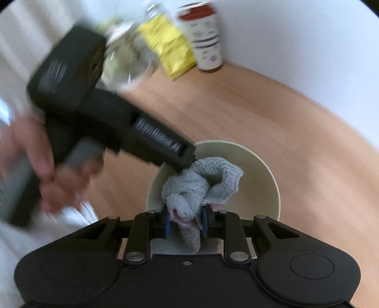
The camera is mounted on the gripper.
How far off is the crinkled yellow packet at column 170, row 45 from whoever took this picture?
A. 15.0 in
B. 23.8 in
A.
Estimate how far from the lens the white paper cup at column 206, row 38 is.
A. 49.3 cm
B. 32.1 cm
B.
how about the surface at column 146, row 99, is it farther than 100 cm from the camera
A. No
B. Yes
A.
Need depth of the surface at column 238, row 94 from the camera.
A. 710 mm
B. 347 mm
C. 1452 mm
B.
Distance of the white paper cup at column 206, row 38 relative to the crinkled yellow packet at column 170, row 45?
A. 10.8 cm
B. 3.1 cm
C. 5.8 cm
A.
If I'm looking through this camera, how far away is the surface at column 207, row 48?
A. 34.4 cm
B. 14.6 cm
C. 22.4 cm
A.
